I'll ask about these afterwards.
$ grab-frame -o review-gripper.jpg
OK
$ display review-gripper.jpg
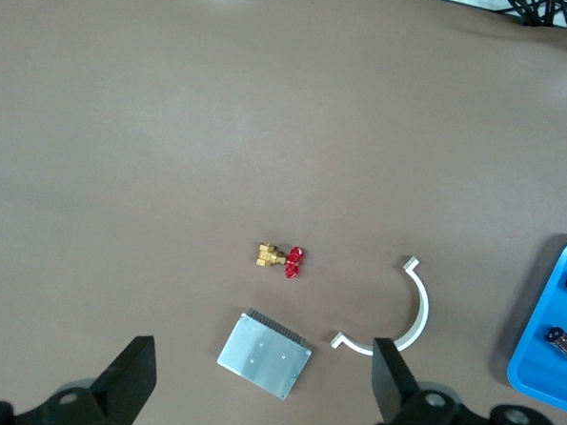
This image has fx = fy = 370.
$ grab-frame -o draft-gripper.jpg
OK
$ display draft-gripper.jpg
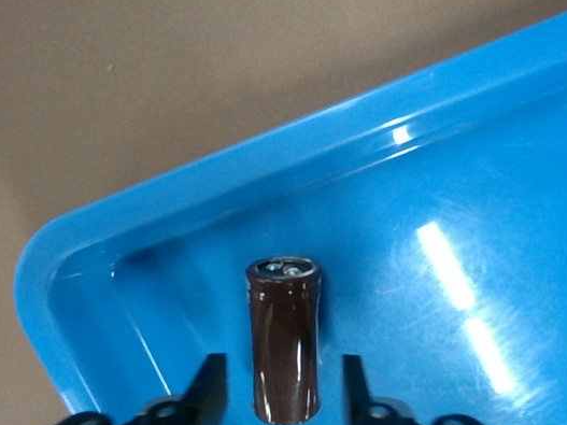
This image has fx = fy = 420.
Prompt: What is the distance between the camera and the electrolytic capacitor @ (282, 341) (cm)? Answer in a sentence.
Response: It's about 14.5 centimeters away.

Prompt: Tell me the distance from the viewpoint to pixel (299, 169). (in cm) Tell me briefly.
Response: Looks like 14.4 centimeters.

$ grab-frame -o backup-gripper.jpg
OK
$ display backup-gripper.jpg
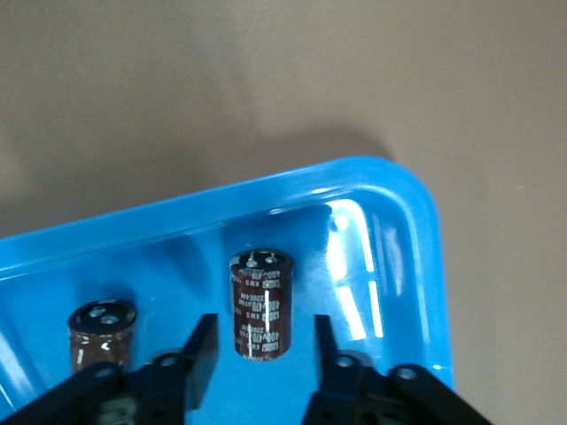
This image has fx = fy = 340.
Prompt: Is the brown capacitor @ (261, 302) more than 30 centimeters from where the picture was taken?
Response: Nope.

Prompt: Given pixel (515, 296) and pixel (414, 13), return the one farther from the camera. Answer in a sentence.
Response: Pixel (515, 296) is the farther one.

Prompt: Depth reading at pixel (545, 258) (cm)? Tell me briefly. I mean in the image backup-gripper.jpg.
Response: 18.9 centimeters from the camera.

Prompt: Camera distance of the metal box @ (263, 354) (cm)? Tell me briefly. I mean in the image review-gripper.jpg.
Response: 60.2 centimeters.

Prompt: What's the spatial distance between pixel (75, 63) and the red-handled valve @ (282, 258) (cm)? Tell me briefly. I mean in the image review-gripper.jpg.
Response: About 49.5 centimeters apart.

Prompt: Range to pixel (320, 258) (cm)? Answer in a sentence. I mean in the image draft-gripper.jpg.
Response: It's 17.2 centimeters away.

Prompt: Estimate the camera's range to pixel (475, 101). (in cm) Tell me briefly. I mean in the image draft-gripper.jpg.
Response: Roughly 13.5 centimeters.

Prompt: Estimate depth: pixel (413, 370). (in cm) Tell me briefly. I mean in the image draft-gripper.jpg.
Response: Around 17.6 centimeters.

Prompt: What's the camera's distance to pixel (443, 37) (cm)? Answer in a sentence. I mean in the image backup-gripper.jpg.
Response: The camera is 15.4 centimeters from pixel (443, 37).

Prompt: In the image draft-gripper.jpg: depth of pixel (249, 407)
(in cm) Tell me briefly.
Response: 18.7 centimeters or so.

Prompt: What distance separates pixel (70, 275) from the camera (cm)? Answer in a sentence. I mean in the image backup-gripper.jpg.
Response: It's about 17.2 centimeters away.

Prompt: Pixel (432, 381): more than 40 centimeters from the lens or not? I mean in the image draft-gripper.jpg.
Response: Nope.

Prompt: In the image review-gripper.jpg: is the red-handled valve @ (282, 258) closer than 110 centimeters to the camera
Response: Yep.

